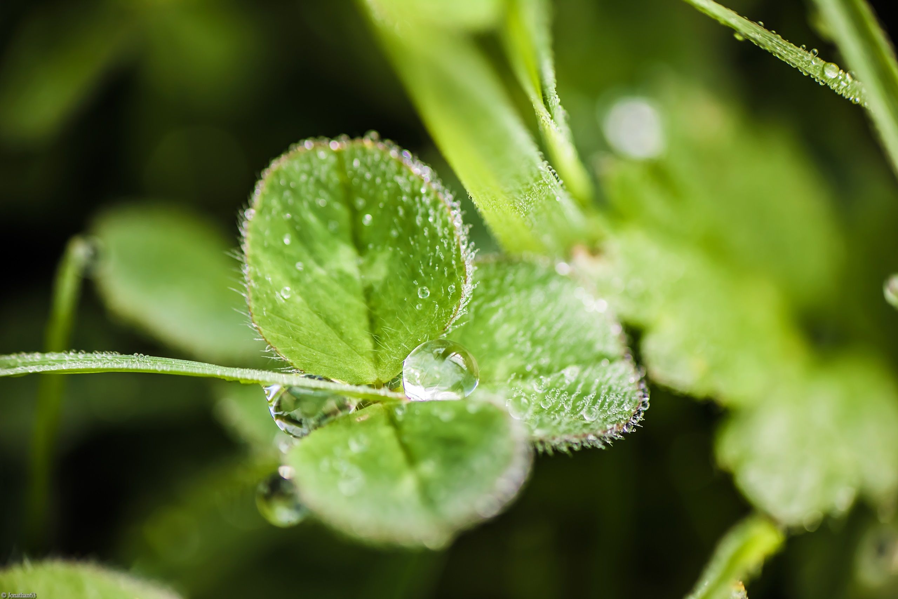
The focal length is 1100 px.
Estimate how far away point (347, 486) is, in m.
0.038
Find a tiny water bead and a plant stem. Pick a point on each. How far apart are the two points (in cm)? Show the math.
Tiny water bead: at (305, 408), depth ≈ 4.3 cm
Plant stem: at (52, 385), depth ≈ 5.4 cm
Difference across the image ≈ 1.4 cm
Depth difference = 5.4 - 4.3 = 1.1 cm
Total distance = sqrt(difference across the image^2 + depth difference^2) = sqrt(1.4^2 + 1.1^2) = 1.8 cm
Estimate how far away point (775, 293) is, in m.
0.062
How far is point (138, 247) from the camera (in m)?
0.066
